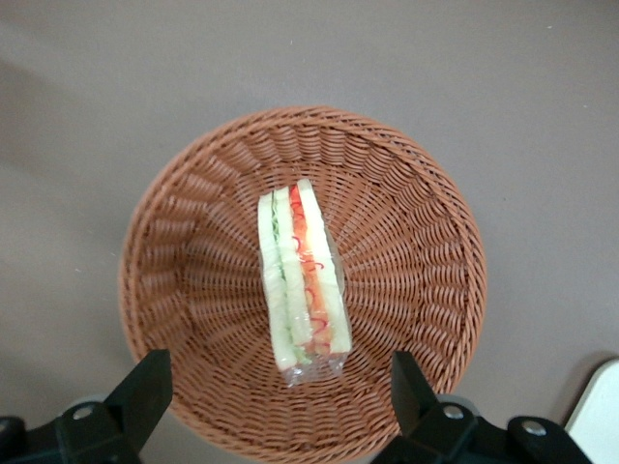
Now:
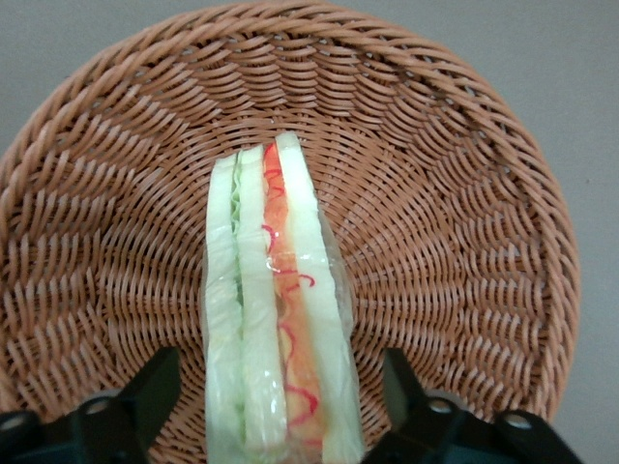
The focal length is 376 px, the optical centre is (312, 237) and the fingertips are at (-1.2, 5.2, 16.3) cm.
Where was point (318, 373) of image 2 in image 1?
[326, 310]
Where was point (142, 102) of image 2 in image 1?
[216, 165]
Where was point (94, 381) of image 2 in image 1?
[184, 339]
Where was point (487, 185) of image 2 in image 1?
[428, 206]
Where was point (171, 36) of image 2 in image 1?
[236, 129]
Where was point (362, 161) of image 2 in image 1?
[351, 193]
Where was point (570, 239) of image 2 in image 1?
[477, 239]
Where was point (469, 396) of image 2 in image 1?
[427, 343]
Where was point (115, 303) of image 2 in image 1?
[195, 289]
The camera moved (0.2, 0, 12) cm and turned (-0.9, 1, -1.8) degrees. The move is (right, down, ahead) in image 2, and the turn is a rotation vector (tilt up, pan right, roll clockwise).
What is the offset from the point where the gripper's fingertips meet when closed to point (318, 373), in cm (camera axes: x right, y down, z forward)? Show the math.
In image 1: (326, 310)
Lens distortion: small
Corrected for the turn = (326, 310) rotated by (0.9, -1, 1.8) degrees = (317, 304)
Parallax in y = 304 − 373 = -69 px
Pixels from centre = 304 − 237 = 67 px
Depth = (focal length × move down − pixels from centre × move ahead) / parallax = (376 × 0 − 67 × 12) / (-69) = (0 − 804) / (-69) = -804 / (-69) = 11.7 cm
Right of the camera = (x − centre x) × depth / focal length = (318 − 312) × 11.7 / 376 = 0.2 cm
Down from the camera = (y − centre y) × depth / focal length = (373 − 237) × 11.7 / 376 = 4.2 cm
From the fingertips = (right, down, depth) − fingertips = (0.2, 4.2, 11.7) − (-1.2, 5.2, 16.3) = (1.4, -1.0, -4.6) cm
Would the fingertips close on that exact spot? maybe
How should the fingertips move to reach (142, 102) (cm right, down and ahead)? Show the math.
In image 1: (216, 165)
Lens distortion: small
Corrected for the turn = (216, 165) rotated by (0.9, -1, 1.8) degrees = (211, 155)
Parallax in x = 211 − 142 = 69 px
Pixels from centre = 211 − 312 = -101 px
Depth = (focal length × move right − pixels from centre × move ahead) / parallax = (376 × 0.2 − (-101) × 12) / 69 = (75.2 − (-1212)) / 69 = 1287.2 / 69 = 18.7 cm
Right of the camera = (x − centre x) × depth / focal length = (142 − 312) × 18.7 / 376 = -8.5 cm
Down from the camera = (y − centre y) × depth / focal length = (102 − 237) × 18.7 / 376 = -6.7 cm
From the fingertips = (right, down, depth) − fingertips = (-8.5, -6.7, 18.7) − (-1.2, 5.2, 16.3) = (-7.3, -11.9, 2.4) cm
Would the fingertips close on that exact spot? no
